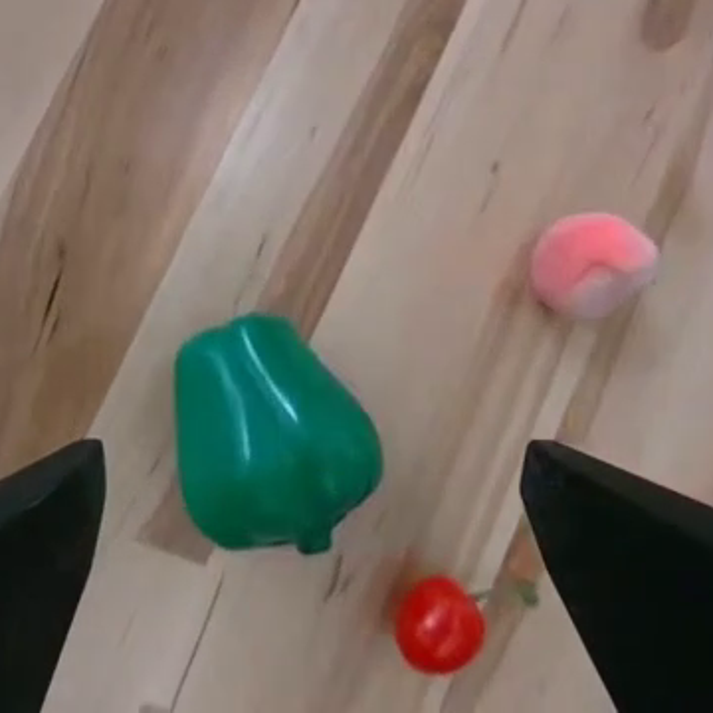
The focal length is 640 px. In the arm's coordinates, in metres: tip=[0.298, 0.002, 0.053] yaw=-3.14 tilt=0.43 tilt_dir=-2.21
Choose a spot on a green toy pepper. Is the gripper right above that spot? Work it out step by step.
Green toy pepper: at (280, 464)
Spot straight below the gripper: (276, 448)
Error right in the image ≈ 0.001 m
Error up in the image ≈ -0.003 m
Image right, in the arm's axes = (cos(yaw), sin(yaw)) = (cos(-3.14), sin(-3.14)) = (-1.000, -0.002)
Image up, in the arm's axes = (-sin(yaw), cos(yaw)) = (0.002, -1.000)
Move = error right · image right + error up · image up = 0.001 · (-1.000, -0.002) + (-0.003) · (0.002, -1.000) = (-0.001, 0.003) m
Target = tip + move = (0.298, 0.002) + (-0.001, 0.003) = (0.297, 0.005) m
Distance to move = √((-0.001)² + 0.003²) = 0.003 m
Lined up (within 0.02 m)? 0.003 < 0.02, so yes
